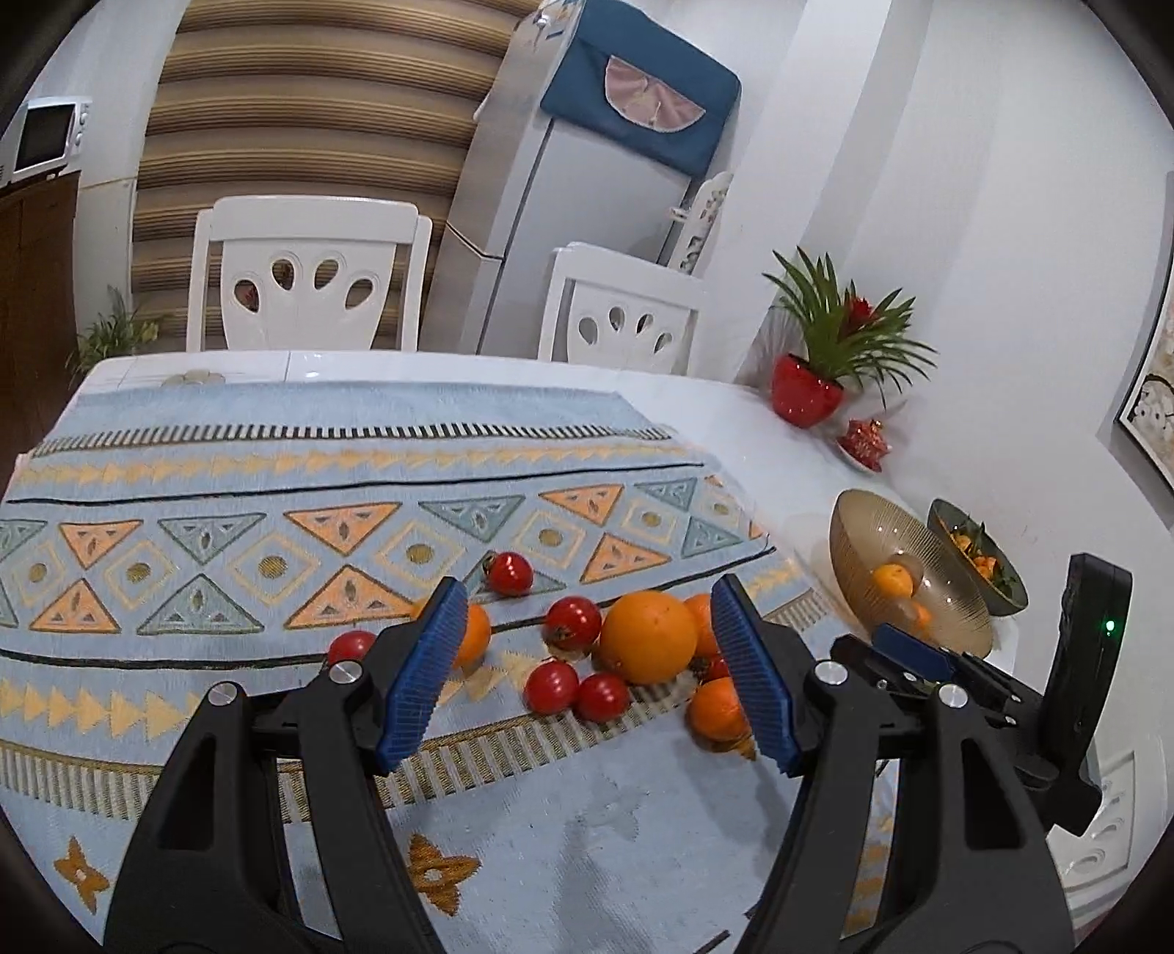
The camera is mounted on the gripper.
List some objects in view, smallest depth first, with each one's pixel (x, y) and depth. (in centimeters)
1. red cherry tomato: [354, 644], 19.3 cm
2. red cherry tomato: [552, 687], 21.9 cm
3. red cherry tomato: [604, 697], 22.3 cm
4. orange fruit: [476, 638], 22.4 cm
5. orange fruit: [715, 712], 22.9 cm
6. orange fruit: [646, 638], 23.7 cm
7. red cherry tomato: [571, 623], 25.4 cm
8. orange fruit: [707, 646], 27.4 cm
9. red cherry tomato: [507, 574], 27.5 cm
10. orange fruit: [894, 580], 41.1 cm
11. gold mesh bowl: [867, 529], 50.1 cm
12. white chair: [308, 272], 51.0 cm
13. red potted plant: [845, 337], 73.7 cm
14. red decorative ornament: [863, 442], 74.7 cm
15. white chair: [624, 311], 77.7 cm
16. red decorative ornament: [803, 398], 79.0 cm
17. white refrigerator: [533, 183], 96.1 cm

